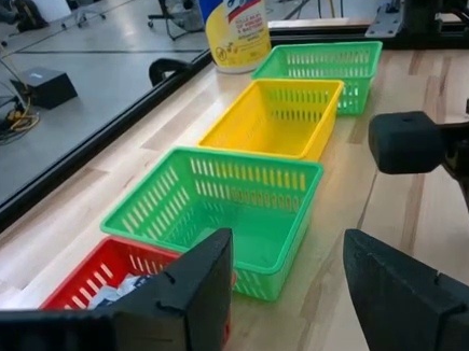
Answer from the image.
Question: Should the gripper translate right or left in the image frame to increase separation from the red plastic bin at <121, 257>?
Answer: Right

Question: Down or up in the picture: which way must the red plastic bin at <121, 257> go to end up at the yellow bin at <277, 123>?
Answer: Up

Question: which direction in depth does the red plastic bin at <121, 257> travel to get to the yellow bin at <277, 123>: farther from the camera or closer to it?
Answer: Farther

